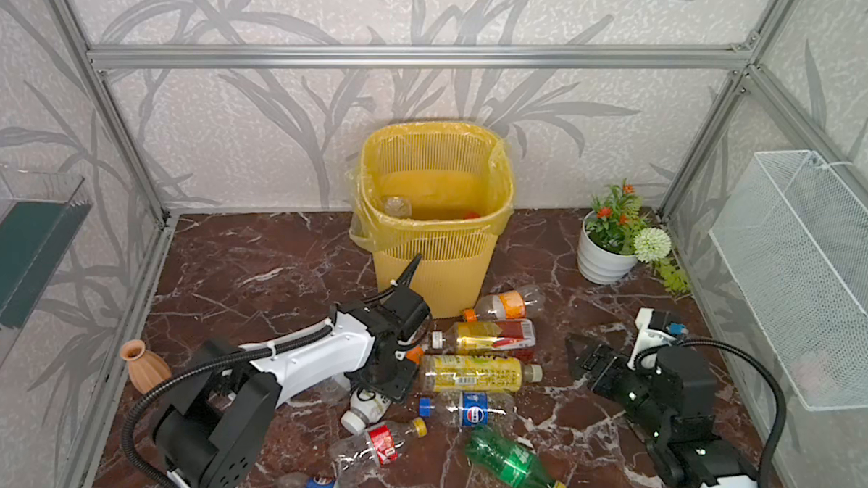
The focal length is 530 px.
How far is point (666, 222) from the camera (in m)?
1.27
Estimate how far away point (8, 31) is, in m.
0.80
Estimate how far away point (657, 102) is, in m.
1.06
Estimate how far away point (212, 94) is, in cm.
103.5
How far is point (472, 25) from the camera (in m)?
0.94
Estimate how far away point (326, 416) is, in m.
0.92
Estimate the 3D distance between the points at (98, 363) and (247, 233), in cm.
39.2
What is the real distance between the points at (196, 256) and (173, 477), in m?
0.69
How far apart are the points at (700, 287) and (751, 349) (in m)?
0.51
